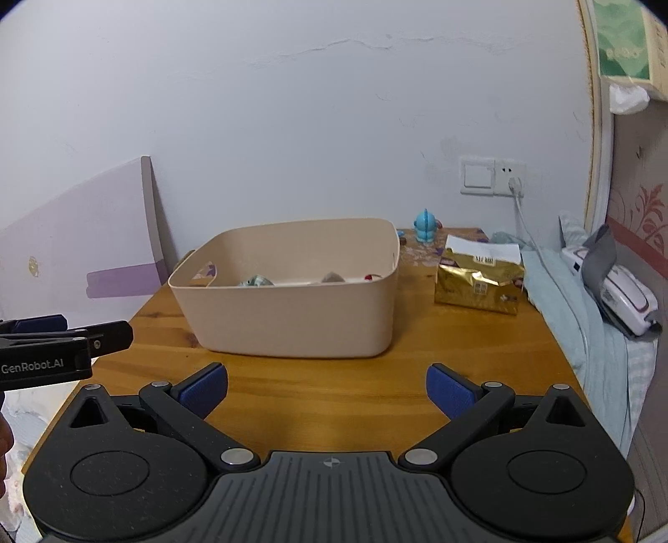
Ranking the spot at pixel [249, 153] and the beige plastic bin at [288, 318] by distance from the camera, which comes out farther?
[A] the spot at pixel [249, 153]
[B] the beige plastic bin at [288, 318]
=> A
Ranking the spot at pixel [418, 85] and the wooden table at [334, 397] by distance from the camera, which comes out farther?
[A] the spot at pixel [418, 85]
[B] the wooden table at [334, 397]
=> A
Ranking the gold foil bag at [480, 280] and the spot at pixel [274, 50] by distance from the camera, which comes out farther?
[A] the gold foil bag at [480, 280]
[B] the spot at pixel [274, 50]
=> B
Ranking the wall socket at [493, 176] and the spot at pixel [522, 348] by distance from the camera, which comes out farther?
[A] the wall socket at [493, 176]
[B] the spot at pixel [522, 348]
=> A
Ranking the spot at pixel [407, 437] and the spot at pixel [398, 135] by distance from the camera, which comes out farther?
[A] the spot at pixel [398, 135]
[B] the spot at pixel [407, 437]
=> A
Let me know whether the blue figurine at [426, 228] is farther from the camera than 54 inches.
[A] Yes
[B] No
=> B
